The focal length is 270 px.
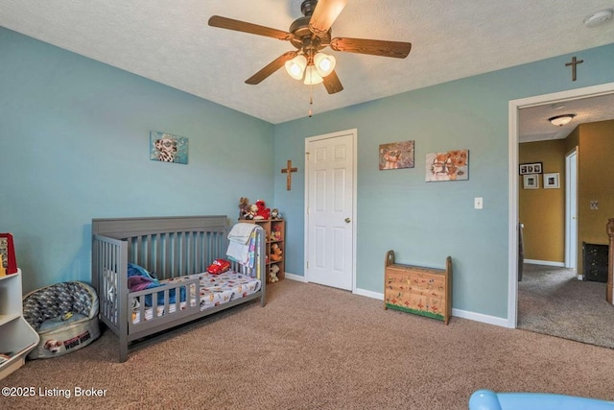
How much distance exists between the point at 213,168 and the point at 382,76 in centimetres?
224

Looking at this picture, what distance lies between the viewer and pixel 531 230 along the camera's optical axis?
5.20m

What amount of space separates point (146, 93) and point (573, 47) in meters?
3.85

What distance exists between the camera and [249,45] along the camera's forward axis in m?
2.16

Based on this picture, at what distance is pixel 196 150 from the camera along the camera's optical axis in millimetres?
3225

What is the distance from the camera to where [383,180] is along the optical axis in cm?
323

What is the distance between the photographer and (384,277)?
10.2 feet

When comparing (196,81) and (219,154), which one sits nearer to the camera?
(196,81)

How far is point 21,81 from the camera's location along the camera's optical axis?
2.09 meters

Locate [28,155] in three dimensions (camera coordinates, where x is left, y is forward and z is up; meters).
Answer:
(2.20, 2.12, 0.39)

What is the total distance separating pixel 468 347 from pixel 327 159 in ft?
8.41

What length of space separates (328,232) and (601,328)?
278 cm

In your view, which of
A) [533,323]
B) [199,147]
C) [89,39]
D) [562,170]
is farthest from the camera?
[562,170]

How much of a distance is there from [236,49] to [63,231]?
83.5 inches

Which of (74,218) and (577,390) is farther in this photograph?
(74,218)

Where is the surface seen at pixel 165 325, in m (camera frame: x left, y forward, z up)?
(1.14, 2.16, -0.96)

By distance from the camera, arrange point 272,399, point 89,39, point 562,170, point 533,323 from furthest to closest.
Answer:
point 562,170 → point 533,323 → point 89,39 → point 272,399

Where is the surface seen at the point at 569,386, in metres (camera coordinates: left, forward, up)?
(-1.64, 1.67, -1.13)

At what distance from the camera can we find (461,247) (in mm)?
2740

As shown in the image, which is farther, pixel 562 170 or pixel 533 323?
pixel 562 170

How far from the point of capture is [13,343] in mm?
1833

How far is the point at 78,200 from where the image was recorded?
2.36m

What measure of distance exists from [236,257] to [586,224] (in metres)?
5.26
